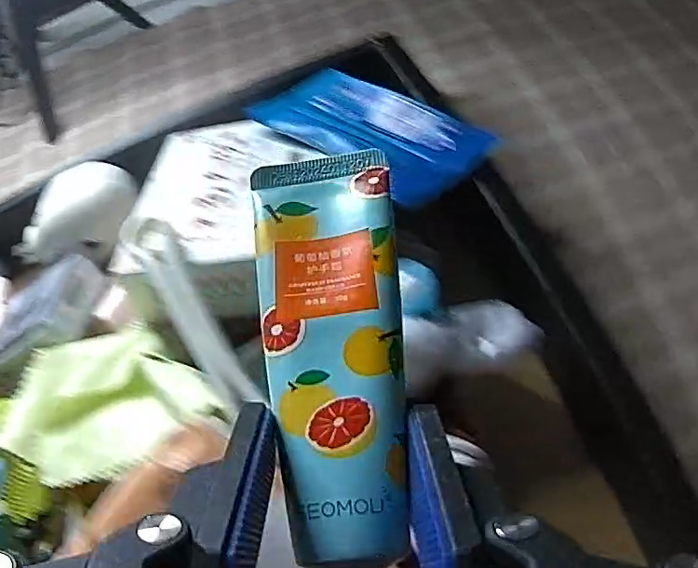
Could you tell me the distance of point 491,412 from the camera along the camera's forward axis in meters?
0.23

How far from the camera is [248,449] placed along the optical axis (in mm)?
102

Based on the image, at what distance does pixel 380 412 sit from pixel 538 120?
10.35 inches

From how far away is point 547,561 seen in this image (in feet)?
0.24

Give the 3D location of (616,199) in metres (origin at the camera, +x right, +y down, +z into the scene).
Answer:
(0.144, -0.044, 0.281)

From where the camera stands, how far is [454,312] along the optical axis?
0.21 m

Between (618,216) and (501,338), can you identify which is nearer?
(501,338)

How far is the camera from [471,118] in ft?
1.08

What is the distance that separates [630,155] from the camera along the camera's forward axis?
29.3 centimetres

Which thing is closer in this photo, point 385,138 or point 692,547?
point 692,547

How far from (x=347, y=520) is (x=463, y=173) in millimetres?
171

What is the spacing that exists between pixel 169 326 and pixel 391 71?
6.98 inches

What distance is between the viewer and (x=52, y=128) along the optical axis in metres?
0.40

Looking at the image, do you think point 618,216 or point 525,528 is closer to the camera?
point 525,528

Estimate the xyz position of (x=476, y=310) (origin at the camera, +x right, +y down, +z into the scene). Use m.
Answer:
(0.047, 0.010, 0.208)

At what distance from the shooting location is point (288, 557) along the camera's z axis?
0.431 ft

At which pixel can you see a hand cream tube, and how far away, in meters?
(337, 358), 0.118 meters

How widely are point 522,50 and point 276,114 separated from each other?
0.18m
